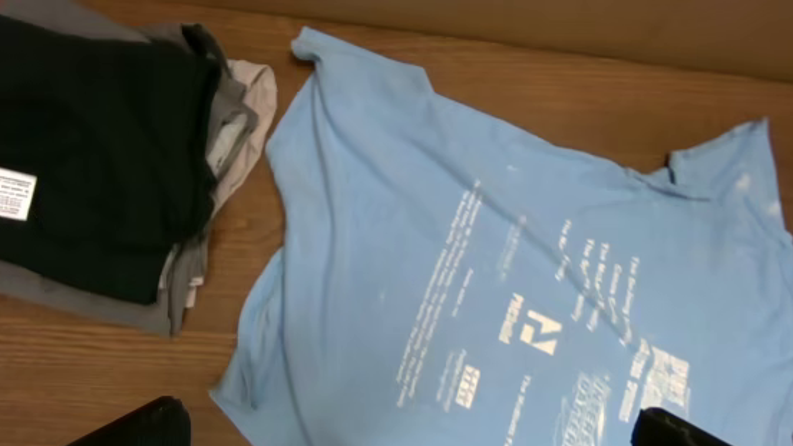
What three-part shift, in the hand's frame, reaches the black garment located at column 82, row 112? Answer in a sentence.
For the jaws to reach the black garment located at column 82, row 112, they need to travel 25.9 cm left, 1.6 cm up and 30.3 cm forward.
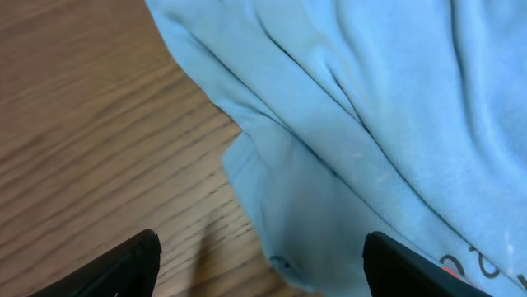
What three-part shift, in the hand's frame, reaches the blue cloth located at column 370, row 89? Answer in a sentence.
For the jaws to reach the blue cloth, they need to travel 6.3 cm right, 3.7 cm up and 8.3 cm forward.
